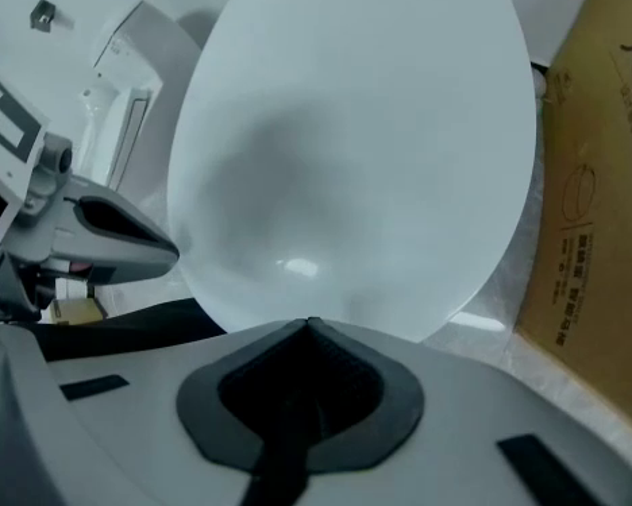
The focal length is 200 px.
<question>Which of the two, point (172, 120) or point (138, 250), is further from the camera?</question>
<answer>point (172, 120)</answer>
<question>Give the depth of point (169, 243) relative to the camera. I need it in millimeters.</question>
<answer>roughly 154 mm</answer>
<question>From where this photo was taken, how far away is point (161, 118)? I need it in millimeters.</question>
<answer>roughly 484 mm</answer>
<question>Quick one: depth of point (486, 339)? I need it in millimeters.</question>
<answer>roughly 475 mm</answer>
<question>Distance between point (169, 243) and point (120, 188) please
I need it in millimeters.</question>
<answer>roughly 626 mm</answer>
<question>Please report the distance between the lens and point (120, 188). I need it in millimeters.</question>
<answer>roughly 481 mm</answer>
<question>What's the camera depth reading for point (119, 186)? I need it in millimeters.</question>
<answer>roughly 473 mm</answer>
